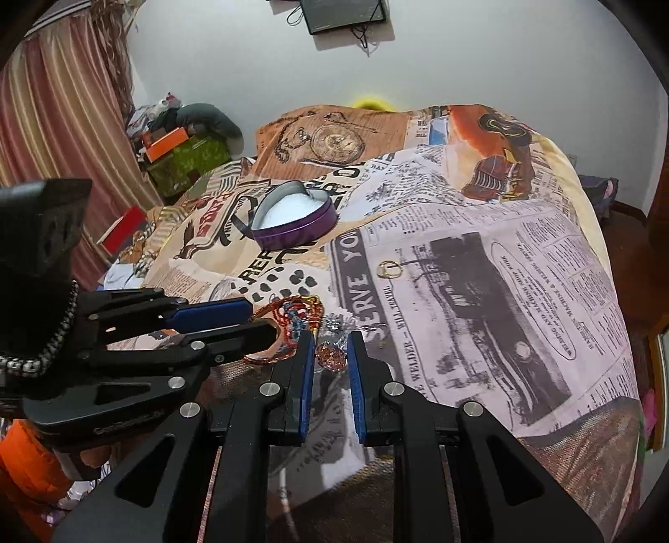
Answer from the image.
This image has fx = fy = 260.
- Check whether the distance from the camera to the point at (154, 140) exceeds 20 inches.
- yes
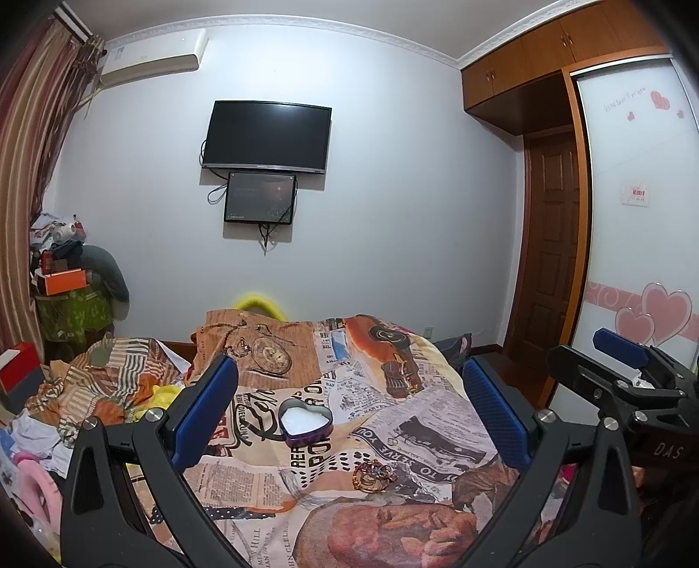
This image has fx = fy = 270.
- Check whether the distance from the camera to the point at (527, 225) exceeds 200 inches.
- no
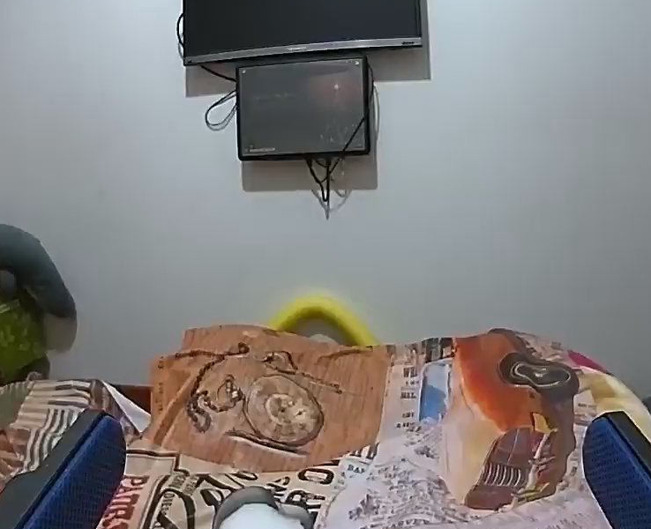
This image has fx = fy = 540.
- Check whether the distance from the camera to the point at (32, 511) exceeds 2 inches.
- yes
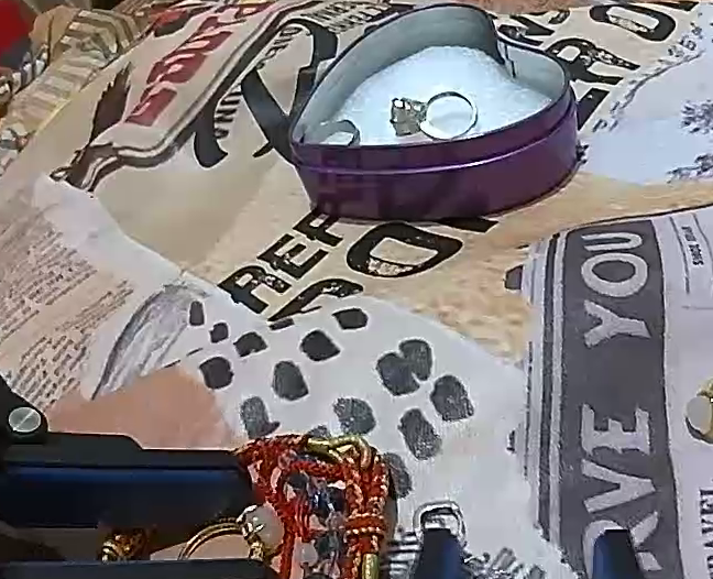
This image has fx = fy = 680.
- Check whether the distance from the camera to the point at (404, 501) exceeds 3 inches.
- yes
